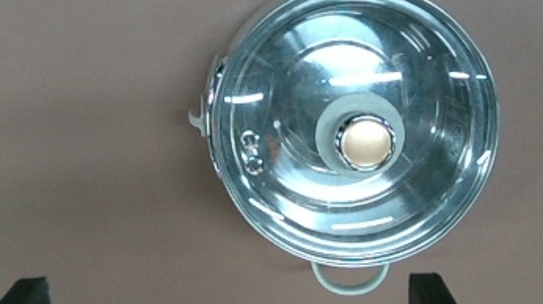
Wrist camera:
end effector to the pot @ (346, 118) axial: 30.8 centimeters
side shift to align with the pot: Right 7.2 centimeters
